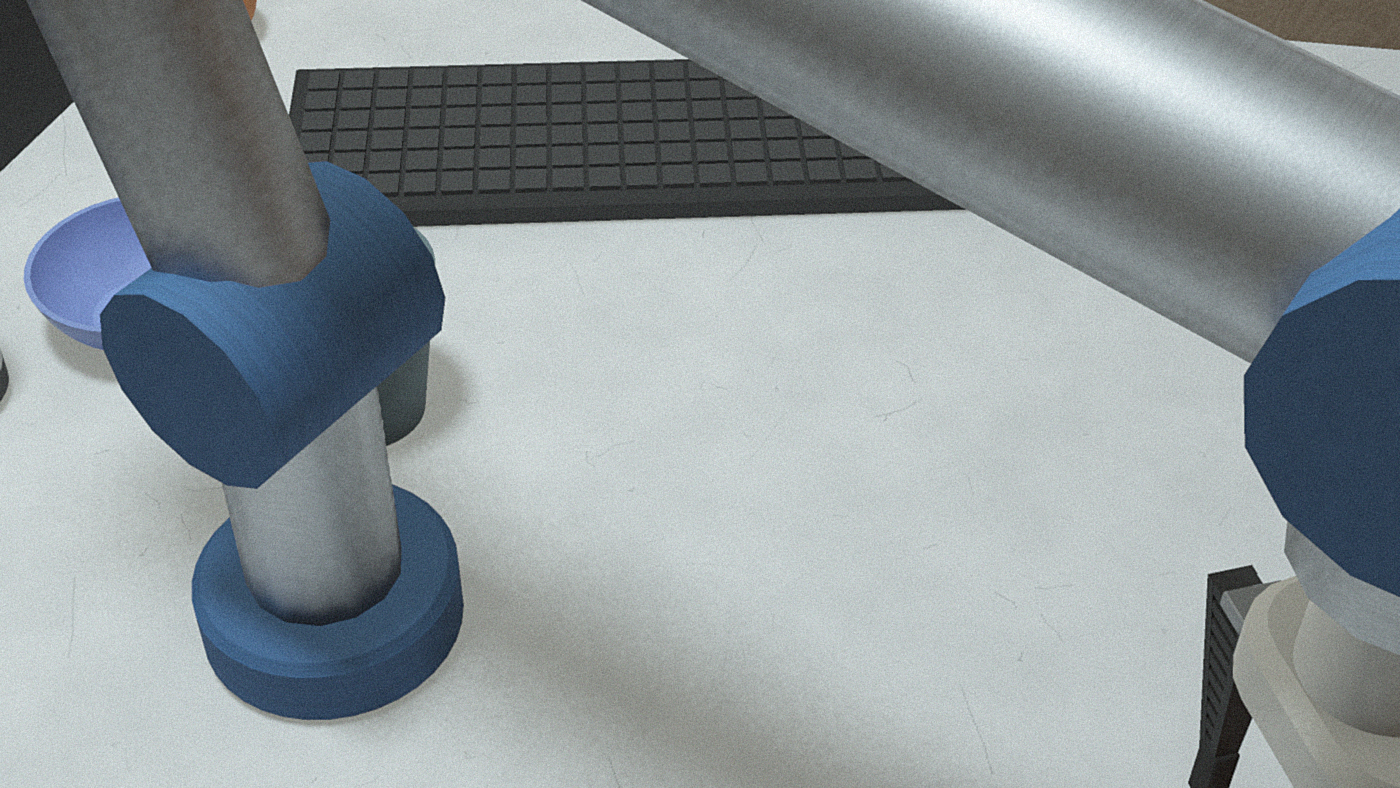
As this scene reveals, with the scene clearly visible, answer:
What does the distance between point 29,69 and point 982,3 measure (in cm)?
74.2

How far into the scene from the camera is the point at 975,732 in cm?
73.4

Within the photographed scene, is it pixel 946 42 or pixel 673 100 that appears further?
pixel 673 100

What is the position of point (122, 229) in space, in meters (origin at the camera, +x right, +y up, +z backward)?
(-0.285, 0.081, -0.919)

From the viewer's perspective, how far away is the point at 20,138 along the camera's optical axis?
999 millimetres

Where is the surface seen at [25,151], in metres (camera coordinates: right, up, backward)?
(-0.363, 0.131, -1.003)

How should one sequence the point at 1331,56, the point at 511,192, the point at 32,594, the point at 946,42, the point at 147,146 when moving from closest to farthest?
the point at 946,42, the point at 147,146, the point at 32,594, the point at 511,192, the point at 1331,56

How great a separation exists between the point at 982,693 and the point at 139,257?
0.468m

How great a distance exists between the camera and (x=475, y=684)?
749 mm

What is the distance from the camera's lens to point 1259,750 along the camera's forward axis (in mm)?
729

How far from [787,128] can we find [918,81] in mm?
610

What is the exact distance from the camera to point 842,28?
1.295 ft

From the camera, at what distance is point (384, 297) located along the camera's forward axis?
0.642 meters

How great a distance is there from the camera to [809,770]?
0.721m

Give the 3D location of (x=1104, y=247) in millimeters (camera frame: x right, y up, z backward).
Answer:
(84, 30, -387)

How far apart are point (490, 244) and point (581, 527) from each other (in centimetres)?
20.1

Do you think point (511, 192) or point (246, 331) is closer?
point (246, 331)

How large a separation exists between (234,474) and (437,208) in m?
0.330

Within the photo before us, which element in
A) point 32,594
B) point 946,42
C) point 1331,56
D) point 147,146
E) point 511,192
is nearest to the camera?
point 946,42

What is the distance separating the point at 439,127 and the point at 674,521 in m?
0.298

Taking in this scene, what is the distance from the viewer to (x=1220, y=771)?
548 millimetres

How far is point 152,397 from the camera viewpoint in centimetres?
64.7

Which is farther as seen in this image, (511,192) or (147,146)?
(511,192)
